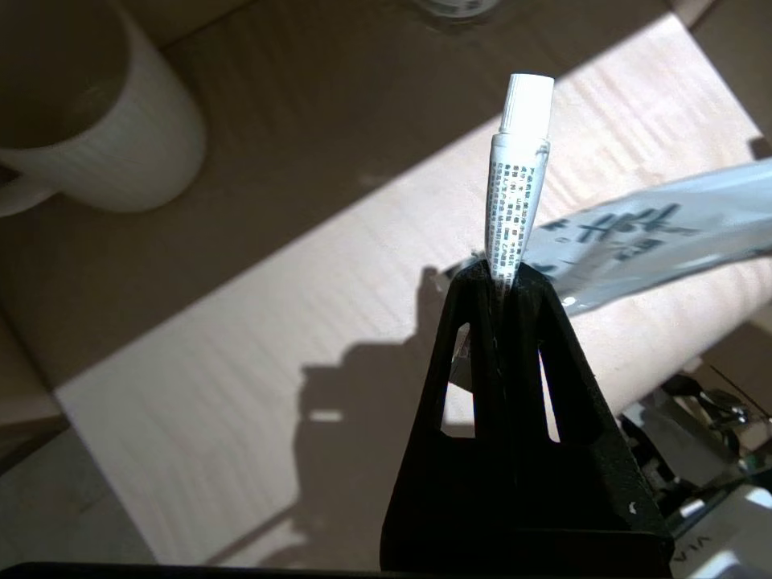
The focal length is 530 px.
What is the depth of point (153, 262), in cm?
31.3
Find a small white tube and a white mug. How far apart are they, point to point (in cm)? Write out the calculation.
Small white tube: at (519, 167), depth ≈ 10.9 cm
White mug: at (58, 104), depth ≈ 27.4 cm
Difference in the image plane ≈ 23.4 cm
Depth difference = 27.4 − 10.9 = 16.5 cm
Total distance = √(difference in the image plane² + depth difference²) = √(23.4² + 16.5²) = 28.6 cm
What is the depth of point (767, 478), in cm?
44.3
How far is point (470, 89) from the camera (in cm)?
34.5
